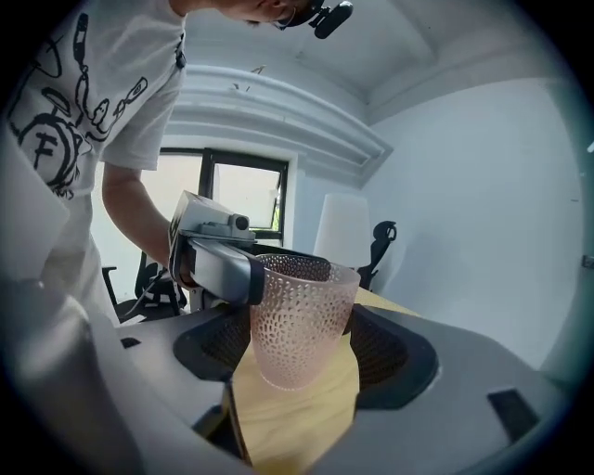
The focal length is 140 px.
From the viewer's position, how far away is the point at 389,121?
128.7cm

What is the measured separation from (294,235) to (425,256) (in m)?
1.323

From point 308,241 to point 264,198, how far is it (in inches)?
30.91

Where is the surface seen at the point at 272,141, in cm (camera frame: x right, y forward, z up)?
(-25.5, 124.4, 96.4)

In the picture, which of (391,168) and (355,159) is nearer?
(391,168)

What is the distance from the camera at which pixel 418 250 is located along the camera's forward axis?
113.1cm

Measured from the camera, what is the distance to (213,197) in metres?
1.436

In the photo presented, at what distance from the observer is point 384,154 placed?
1.425m

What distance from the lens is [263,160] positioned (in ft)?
4.787

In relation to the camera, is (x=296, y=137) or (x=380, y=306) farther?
(x=296, y=137)

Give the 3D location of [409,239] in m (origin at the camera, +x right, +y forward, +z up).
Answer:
(1.151, 1.218, -0.030)

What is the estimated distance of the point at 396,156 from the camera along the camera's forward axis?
4.226 ft

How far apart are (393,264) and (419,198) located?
749mm

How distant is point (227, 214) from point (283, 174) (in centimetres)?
158.0

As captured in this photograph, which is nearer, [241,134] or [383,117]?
[241,134]

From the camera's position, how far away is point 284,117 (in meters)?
1.058

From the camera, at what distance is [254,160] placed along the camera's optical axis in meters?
1.415

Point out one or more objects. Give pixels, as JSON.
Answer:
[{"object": "cup", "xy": [302, 315]}]
